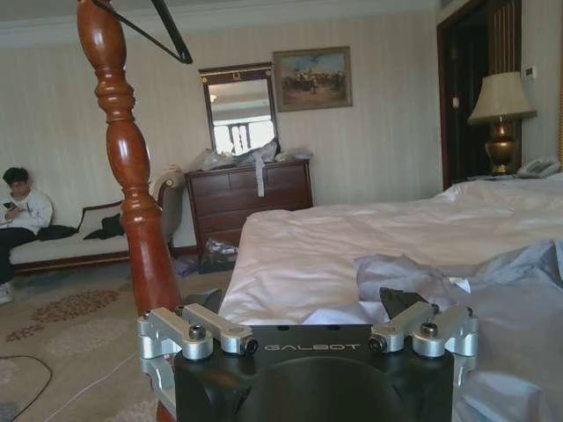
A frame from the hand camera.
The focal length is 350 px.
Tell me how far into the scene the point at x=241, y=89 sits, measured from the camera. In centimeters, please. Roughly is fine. ~360 centimeters
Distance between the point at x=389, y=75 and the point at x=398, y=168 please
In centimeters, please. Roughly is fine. ~101 centimeters
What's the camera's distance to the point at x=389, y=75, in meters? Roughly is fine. ~3.73 meters
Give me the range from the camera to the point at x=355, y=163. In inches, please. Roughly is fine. ~152 inches
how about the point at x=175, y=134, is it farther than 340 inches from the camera no
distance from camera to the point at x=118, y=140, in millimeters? ~704 millimeters
